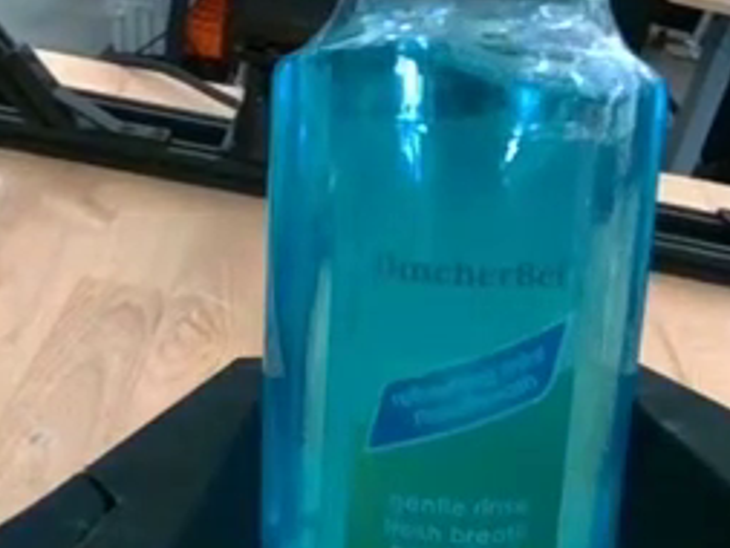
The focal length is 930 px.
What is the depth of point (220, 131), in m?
0.632
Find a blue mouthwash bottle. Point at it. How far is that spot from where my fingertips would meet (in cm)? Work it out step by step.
Where the fingertips would meet: at (426, 390), depth ≈ 10.9 cm
Blue mouthwash bottle: at (463, 289), depth ≈ 8.2 cm
Ahead = object depth − fingertip depth = 8.2 − 10.9 = -2.7 cm
Right of the fingertips ≈ 0.1 cm
Down from the fingertips ≈ -1.3 cm
Total distance = √(ahead² + right² + down²) = √((-2.7)² + 0.1² + (-1.3)²) = 3.0 cm
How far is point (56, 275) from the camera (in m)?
0.481
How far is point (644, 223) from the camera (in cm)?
8.8
